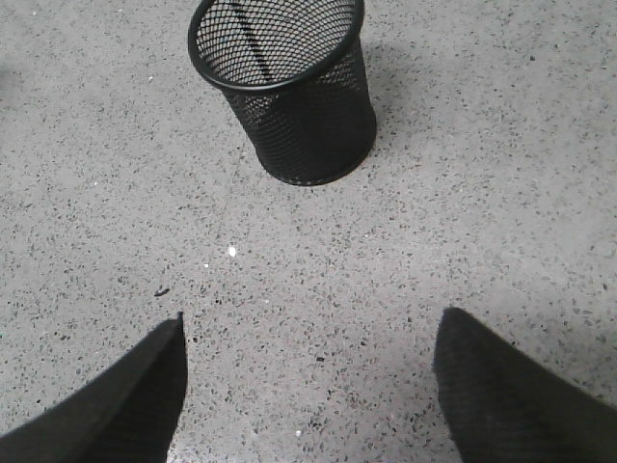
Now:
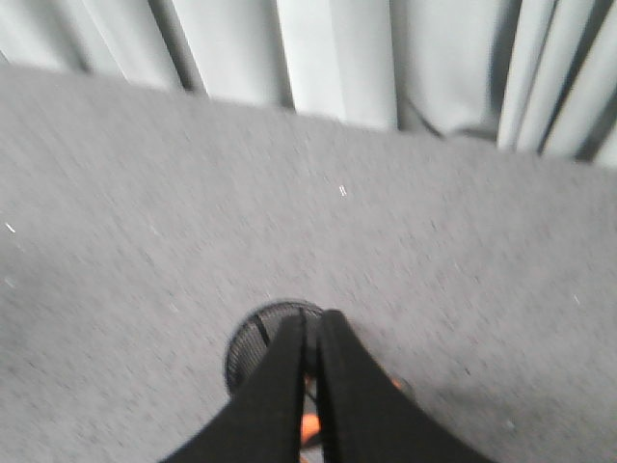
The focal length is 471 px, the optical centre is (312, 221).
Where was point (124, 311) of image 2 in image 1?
[95, 90]
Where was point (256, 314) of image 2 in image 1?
out of view
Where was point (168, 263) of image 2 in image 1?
[138, 35]
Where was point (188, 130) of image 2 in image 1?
out of view
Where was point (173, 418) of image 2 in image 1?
[164, 180]
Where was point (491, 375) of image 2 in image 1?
[564, 58]
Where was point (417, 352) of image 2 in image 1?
[461, 56]
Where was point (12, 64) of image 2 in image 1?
out of view
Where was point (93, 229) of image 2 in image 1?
[51, 22]
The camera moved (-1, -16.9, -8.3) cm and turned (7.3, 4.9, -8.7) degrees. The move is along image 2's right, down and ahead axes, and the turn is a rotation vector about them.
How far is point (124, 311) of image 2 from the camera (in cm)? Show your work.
Match in image 1: (95, 90)
Lens distortion: small
Corrected for the turn = (95, 90) rotated by (-7.3, -4.9, 8.7) degrees = (71, 114)
Disparity in y = 114 - 311 = -197 px
Pixels from centre = 114 - 221 = -107 px
Depth = (focal length · move down - pixels from centre · move ahead) / disparity = (471 · (-16.9) - (-107) · (-8.3)) / (-197) = (-7959.9 - 888.1) / (-197) = -8848 / (-197) = 44.9 cm
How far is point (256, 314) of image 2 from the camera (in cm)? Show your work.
Match in image 1: out of view, so can't triangulate
Estimated depth ≈ 34.9 cm
